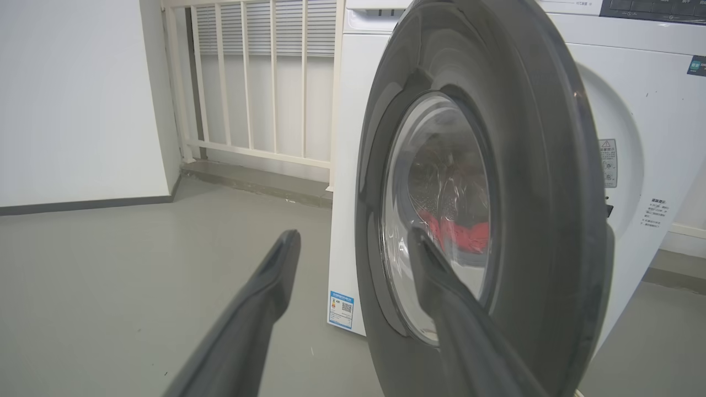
Prompt: Depth ordering question: the surface at x=97, y=49 in front of the surface at x=80, y=173 relative to the camera?
Response: yep

Prompt: Does the surface at x=133, y=239 fall at a range of less than 0.5 m from the camera?
Response: nope

Prompt: The surface at x=559, y=152 closer than 0.2 m to the lens?
Response: yep

Prompt: In this picture, how far from the camera is the surface at x=285, y=42? Roughly is fine.
Response: 1.36 m

Prompt: Give me the depth of the surface at x=126, y=260. Roughly is fine.
Response: 0.98 m

Prompt: Work out how far the surface at x=281, y=333 is from the camera's viewpoint. Roughly is fine.
Response: 0.73 m

